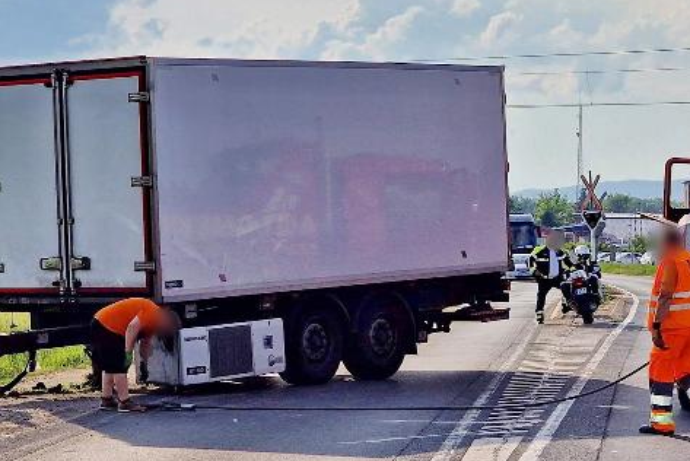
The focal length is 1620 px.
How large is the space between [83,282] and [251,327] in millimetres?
1755

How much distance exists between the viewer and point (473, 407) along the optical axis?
593 inches

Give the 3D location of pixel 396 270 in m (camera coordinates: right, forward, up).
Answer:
(0.57, 18.19, -0.45)

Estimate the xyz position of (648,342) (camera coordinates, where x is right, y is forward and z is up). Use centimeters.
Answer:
(456, 2429, -168)

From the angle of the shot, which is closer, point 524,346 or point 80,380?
point 80,380

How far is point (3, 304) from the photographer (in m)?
17.0

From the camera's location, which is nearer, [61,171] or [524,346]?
[61,171]

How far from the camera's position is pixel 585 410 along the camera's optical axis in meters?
14.8

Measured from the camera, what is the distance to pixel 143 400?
16.0 metres

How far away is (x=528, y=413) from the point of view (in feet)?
47.6

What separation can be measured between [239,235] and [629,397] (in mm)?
4227

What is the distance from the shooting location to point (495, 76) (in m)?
19.3

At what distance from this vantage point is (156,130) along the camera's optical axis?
15.7 meters

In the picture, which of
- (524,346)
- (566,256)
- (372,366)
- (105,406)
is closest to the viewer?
(105,406)

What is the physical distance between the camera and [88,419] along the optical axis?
14.5 metres

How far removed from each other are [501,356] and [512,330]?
5504 millimetres

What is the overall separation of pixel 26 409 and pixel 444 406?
3.90 meters

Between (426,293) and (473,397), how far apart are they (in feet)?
10.5

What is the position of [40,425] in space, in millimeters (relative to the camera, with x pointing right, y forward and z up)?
(-2619, 14143, -1674)

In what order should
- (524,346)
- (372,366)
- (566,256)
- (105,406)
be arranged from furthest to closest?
(566,256) > (524,346) > (372,366) > (105,406)

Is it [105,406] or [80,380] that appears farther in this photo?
[80,380]

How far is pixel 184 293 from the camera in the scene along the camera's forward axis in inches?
629

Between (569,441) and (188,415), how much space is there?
3849 millimetres
